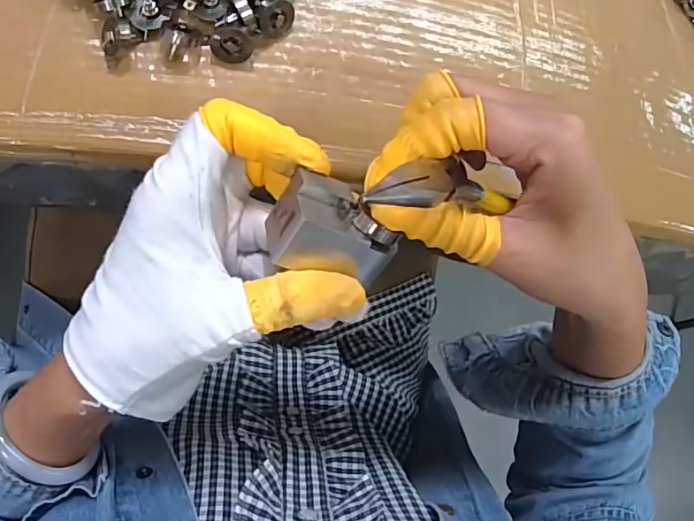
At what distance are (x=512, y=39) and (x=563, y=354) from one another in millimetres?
181

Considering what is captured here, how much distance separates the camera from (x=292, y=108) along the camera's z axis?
267 mm

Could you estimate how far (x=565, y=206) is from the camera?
18.5cm

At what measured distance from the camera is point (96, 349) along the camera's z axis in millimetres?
188

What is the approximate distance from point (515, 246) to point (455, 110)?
2.12 inches

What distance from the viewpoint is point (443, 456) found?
1.300 ft

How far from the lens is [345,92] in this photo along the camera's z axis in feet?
0.901

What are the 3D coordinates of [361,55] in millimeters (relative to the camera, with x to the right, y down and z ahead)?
(11, -108, 277)

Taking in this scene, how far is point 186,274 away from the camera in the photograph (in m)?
0.185

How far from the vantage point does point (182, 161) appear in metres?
0.188

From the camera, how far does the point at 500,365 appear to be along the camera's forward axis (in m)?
0.334

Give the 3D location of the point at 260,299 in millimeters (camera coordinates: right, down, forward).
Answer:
(-30, 14, 189)

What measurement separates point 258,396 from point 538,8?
331 millimetres

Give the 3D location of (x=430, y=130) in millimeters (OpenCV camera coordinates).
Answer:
(30, -45, 186)

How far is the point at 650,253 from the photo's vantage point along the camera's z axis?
0.348m
